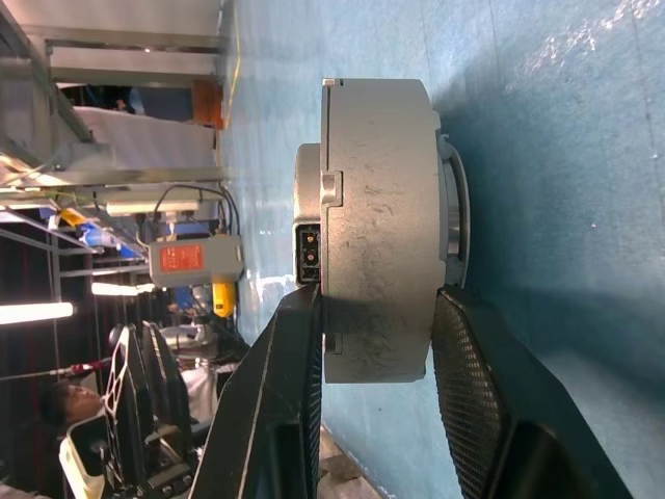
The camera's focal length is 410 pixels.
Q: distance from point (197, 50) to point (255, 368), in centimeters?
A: My estimate is 96.1 cm.
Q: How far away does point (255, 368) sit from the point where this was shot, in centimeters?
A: It's about 7.0 cm away.
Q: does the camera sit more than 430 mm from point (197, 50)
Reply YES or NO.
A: YES.
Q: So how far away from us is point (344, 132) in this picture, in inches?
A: Looks like 3.7 in.
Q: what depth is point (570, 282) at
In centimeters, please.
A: Roughly 9.7 cm.
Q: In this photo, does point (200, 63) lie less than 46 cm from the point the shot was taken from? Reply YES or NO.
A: NO.
